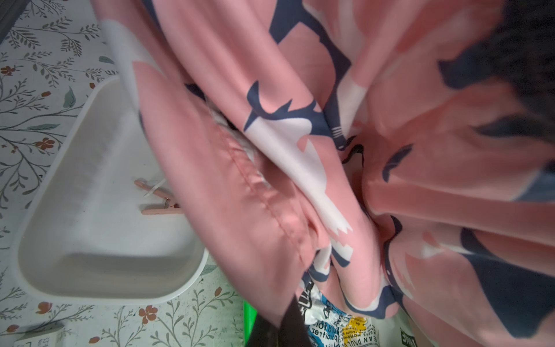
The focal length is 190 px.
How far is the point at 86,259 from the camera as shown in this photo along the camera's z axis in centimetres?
22.6

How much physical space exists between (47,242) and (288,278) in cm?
26.6

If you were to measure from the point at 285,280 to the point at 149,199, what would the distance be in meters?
0.264

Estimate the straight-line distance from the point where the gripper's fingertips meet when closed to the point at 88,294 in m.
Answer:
0.201

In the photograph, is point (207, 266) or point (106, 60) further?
point (106, 60)

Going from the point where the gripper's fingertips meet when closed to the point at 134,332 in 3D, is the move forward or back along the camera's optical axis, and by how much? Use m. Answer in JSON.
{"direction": "forward", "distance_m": 0.132}

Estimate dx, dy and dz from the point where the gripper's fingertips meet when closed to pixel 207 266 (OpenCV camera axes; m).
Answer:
(-0.098, 0.072, 0.177)

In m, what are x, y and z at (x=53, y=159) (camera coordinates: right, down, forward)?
(-0.281, -0.016, 0.243)

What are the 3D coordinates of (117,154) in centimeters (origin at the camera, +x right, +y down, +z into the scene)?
(-22.1, -2.4, 26.8)

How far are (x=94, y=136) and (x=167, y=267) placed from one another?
0.580 feet

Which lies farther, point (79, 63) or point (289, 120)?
point (79, 63)

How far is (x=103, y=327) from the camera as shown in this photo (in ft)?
0.722

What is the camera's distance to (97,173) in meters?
0.250

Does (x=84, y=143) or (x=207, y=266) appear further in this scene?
(x=207, y=266)

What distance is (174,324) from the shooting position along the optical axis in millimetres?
242

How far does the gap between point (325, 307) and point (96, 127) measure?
34.2cm

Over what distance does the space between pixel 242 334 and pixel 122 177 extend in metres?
0.258

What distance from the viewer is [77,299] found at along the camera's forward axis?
0.562ft

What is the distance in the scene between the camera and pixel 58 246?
0.209 m

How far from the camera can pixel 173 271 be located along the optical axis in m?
0.254

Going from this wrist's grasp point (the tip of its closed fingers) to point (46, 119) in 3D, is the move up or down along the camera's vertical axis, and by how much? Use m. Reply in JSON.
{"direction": "up", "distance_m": 0.116}

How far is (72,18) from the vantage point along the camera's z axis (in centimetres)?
30.2

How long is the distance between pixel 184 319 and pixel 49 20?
0.446 meters

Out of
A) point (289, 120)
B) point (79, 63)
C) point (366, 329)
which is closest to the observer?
point (289, 120)

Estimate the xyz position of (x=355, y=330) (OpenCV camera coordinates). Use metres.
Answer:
(0.105, 0.196, 0.259)

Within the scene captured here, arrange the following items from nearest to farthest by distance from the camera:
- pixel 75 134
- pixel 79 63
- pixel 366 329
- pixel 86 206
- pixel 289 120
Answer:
pixel 289 120
pixel 75 134
pixel 86 206
pixel 366 329
pixel 79 63

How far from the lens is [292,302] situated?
7.5cm
